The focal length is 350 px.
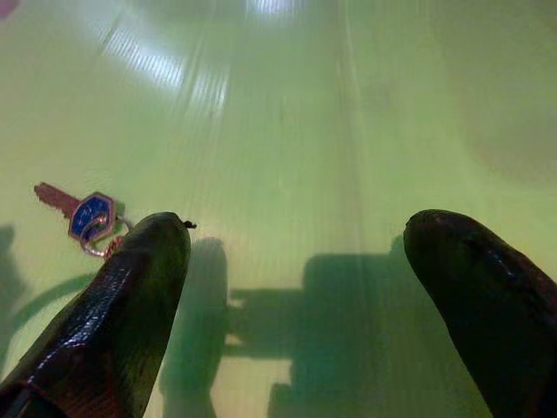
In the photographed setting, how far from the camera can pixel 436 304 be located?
91 millimetres

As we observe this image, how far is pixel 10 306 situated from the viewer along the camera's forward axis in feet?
0.402

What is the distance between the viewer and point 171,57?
208mm

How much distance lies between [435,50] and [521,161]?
8.8cm

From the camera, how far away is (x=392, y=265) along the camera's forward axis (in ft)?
0.407

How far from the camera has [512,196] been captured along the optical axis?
0.139 metres

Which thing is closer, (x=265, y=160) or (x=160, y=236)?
(x=160, y=236)

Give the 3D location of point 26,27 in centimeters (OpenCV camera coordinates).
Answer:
(-17.3, -12.4, 23.7)

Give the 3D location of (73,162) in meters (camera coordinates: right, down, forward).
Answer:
(-0.095, -0.021, 0.160)

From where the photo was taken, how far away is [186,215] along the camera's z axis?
0.461ft

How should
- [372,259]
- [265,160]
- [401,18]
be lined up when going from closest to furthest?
1. [372,259]
2. [265,160]
3. [401,18]

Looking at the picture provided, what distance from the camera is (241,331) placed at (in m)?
0.114

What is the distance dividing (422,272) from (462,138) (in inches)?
3.65

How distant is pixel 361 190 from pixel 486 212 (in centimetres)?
4.9

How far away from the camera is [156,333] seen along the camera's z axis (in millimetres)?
74

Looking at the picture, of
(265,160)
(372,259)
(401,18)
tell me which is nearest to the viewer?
(372,259)

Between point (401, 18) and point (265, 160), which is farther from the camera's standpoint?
point (401, 18)

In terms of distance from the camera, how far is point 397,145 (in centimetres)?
15.7

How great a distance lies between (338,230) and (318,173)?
0.029 metres

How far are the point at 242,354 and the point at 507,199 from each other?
0.119 m

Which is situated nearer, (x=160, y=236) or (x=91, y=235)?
(x=160, y=236)

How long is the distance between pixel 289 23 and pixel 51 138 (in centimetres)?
15.6

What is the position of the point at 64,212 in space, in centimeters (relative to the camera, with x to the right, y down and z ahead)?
(-8.9, 0.2, 14.3)
